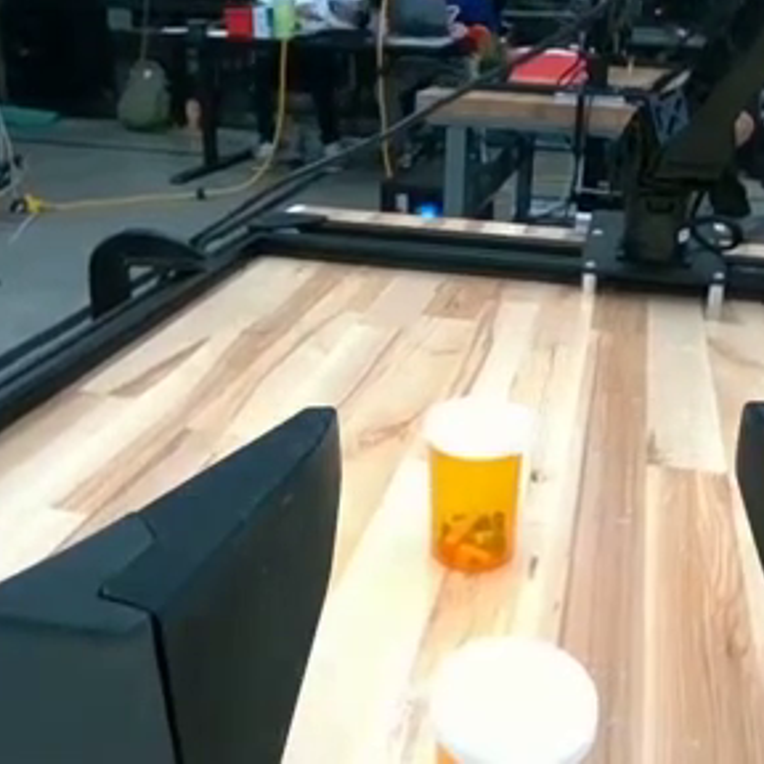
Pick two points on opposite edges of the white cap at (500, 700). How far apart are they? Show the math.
True size ≈ 4.5 cm
Edge pixels: (431, 700), (598, 700)
Size in pixels = 598 - 431 = 167 px
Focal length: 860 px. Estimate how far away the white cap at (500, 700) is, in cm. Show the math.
Depth = focal length · true size / size in pixels = 860 · 4.5 / 167 = 23.2 cm
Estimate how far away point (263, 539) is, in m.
0.078
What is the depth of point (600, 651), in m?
0.345
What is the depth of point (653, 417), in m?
0.536
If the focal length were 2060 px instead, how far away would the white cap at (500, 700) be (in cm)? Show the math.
Depth = focal length · true size / size in pixels = 2060 · 4.5 / 167 = 55.5 cm
